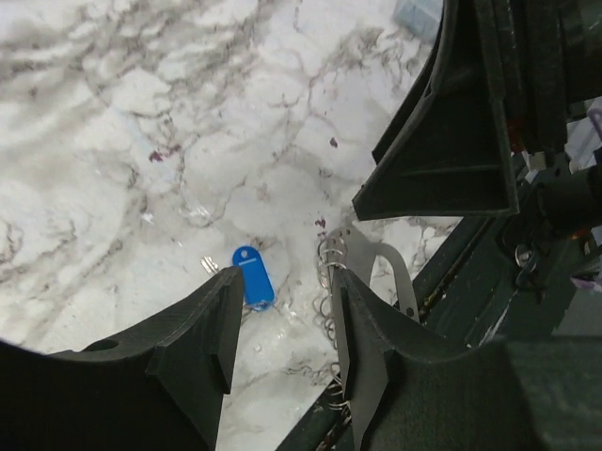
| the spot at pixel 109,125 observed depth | 25.8 centimeters |
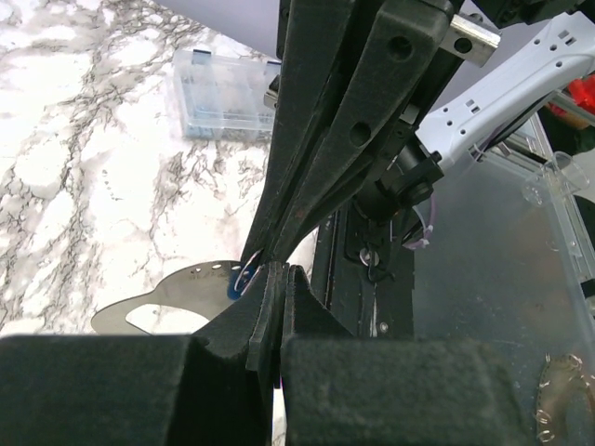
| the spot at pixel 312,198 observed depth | 15.1 centimeters |
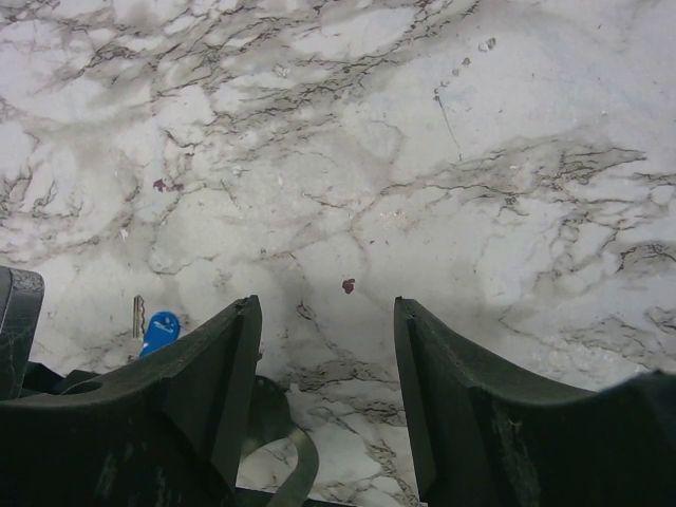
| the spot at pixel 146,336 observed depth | 29.2 centimeters |
